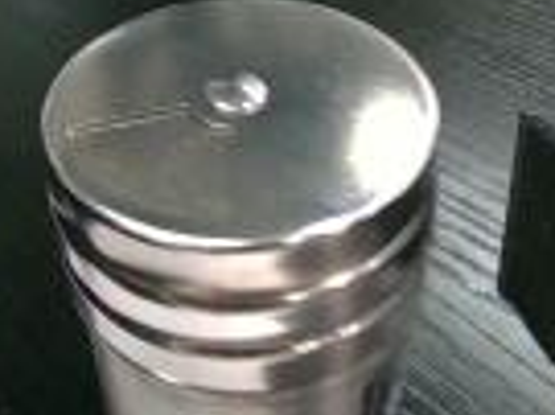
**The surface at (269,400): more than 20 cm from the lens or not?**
no

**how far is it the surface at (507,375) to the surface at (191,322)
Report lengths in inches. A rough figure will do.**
approx. 4 in

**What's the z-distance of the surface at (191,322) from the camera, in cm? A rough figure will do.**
approx. 9 cm

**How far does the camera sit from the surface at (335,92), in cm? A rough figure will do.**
approx. 9 cm

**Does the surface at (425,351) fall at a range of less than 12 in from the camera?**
yes

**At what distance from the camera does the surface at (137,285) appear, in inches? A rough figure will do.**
approx. 3 in

